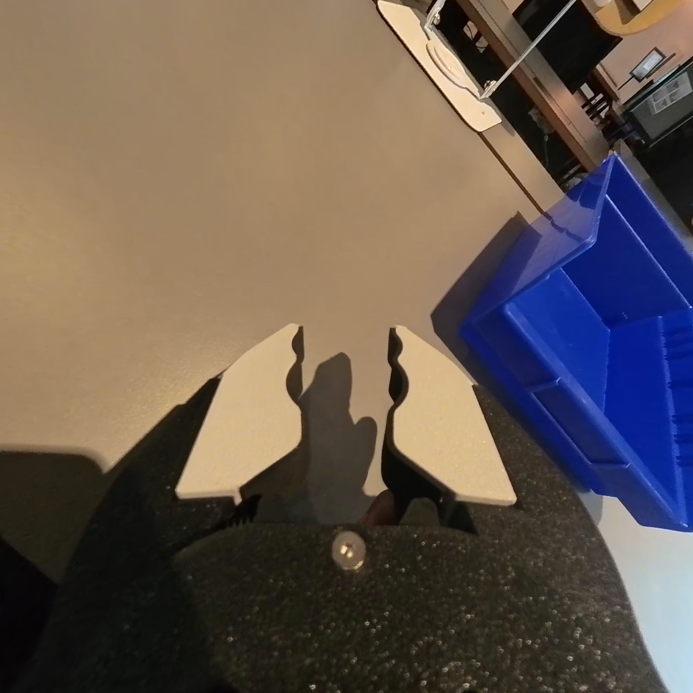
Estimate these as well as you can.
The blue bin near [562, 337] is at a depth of 32.1 centimetres.
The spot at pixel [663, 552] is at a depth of 27.4 centimetres.
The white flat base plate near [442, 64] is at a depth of 42.9 centimetres.
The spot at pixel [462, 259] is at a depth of 28.1 centimetres.
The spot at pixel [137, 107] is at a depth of 16.5 centimetres.
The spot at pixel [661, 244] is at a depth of 32.9 centimetres.
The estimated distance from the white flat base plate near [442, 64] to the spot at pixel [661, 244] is 38.3 centimetres.
